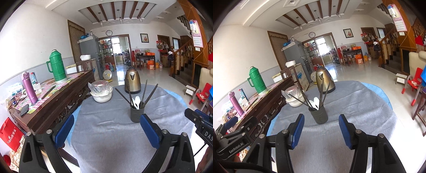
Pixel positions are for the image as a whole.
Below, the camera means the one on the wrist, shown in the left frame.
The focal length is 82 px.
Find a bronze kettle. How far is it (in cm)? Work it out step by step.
Position in the image: (133, 81)
Endpoints: (132, 66), (132, 94)
Apparent size = 94 - 66 = 28 px
Physical size ≈ 23.6 cm
Distance from the camera = focal length * physical size / apparent size = 82 * 23.6 / 28 = 69.1 cm
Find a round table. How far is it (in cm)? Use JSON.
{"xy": [113, 133], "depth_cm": 37.1}
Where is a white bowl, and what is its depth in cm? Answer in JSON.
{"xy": [102, 96], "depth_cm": 60.0}
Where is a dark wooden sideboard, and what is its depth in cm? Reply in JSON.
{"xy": [53, 106], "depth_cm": 39.7}
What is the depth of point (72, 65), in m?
1.685
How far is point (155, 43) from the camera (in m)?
3.491
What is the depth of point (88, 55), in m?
2.230
